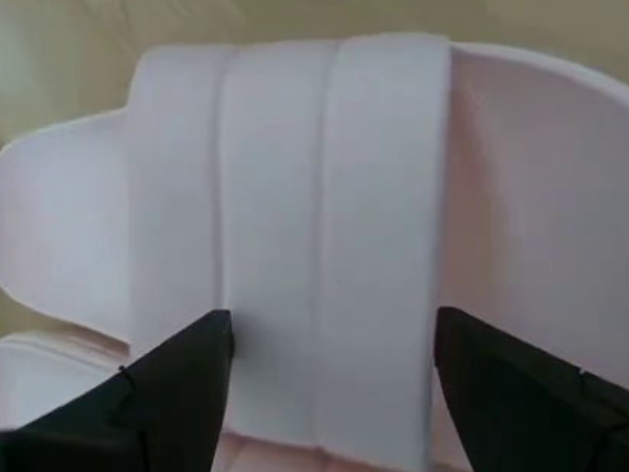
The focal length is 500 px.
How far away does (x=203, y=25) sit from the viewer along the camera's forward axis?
0.185 m

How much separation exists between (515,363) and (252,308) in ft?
0.181

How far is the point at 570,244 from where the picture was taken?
125 millimetres

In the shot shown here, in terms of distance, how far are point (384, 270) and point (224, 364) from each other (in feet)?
0.121

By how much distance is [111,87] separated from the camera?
0.693 feet

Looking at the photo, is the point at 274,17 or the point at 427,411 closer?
the point at 427,411

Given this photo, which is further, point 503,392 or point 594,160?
point 594,160

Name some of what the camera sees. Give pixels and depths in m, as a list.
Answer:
- wide strap (312,227): 0.104 m

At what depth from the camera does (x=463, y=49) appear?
120 millimetres

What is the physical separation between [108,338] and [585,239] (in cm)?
16.4

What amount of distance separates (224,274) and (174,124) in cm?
3.6

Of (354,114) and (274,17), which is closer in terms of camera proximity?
(354,114)

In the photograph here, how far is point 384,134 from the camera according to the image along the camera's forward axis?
100 mm

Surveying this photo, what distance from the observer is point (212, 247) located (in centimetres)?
11.1

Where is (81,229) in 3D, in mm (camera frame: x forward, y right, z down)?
(177, -87, -3)

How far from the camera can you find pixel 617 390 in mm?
70

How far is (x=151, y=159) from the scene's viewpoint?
0.371ft

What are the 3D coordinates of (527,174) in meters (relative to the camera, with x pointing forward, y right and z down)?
(0.126, 0.053, -0.015)
